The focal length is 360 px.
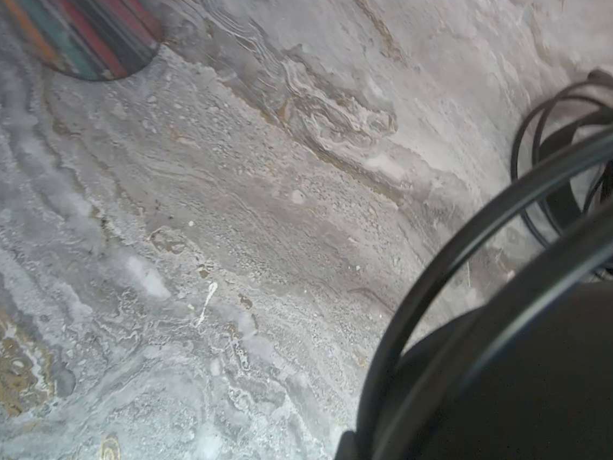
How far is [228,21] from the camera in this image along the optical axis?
0.947ft

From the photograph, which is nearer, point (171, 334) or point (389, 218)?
point (171, 334)

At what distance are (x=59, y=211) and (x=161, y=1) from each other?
0.491 ft

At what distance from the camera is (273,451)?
0.857ft

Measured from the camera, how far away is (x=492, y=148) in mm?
334

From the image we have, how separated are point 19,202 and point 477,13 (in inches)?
15.72

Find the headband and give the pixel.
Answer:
(564, 191)

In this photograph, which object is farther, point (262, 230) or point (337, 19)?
point (337, 19)

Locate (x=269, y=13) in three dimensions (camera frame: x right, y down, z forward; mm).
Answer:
(-26, -157, 297)

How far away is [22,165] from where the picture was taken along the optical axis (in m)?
0.25

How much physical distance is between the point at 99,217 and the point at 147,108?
2.91 inches

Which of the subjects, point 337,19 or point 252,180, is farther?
point 337,19

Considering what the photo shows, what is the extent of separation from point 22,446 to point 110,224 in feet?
0.41

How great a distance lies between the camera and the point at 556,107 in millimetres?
360

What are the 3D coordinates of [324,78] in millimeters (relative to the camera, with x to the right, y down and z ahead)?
(17, -114, 301)

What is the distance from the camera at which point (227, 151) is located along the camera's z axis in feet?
0.91

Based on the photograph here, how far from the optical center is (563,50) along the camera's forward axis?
1.220 feet

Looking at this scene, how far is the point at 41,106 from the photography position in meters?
0.26
